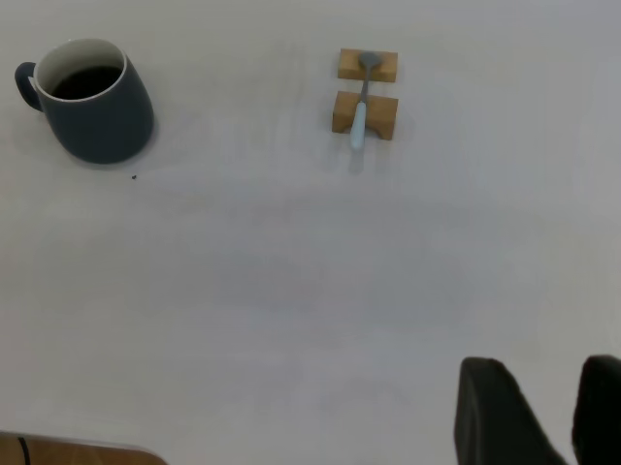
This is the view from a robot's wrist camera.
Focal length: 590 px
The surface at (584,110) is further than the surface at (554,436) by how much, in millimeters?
Roughly 156 mm.
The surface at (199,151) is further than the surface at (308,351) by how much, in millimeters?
Roughly 98 mm.
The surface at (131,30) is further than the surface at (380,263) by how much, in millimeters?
Roughly 139 mm.
